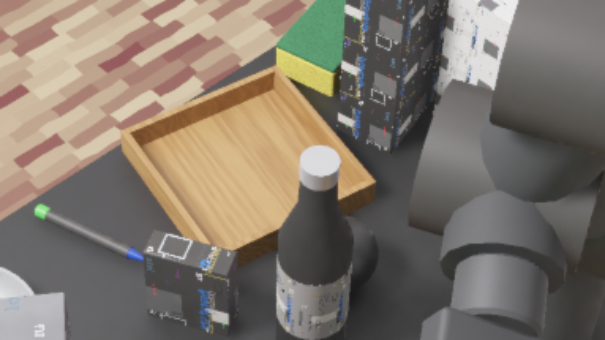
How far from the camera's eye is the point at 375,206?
4.345 feet

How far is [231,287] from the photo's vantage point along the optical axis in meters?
1.185

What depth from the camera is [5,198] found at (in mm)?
2445

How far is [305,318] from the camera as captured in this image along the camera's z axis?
1.157 metres

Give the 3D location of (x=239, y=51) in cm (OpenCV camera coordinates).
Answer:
(-12.0, -22.5, 269.0)

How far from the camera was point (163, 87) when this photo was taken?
262.3 centimetres

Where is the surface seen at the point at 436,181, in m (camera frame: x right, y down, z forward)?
(0.085, 0.007, 0.901)

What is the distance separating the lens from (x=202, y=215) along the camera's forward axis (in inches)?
51.50

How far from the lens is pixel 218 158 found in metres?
1.353

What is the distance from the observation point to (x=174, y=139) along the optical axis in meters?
1.367

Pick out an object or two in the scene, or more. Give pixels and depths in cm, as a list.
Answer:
- sponge (316, 43): 140.6 cm

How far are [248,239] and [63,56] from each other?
149.0 cm
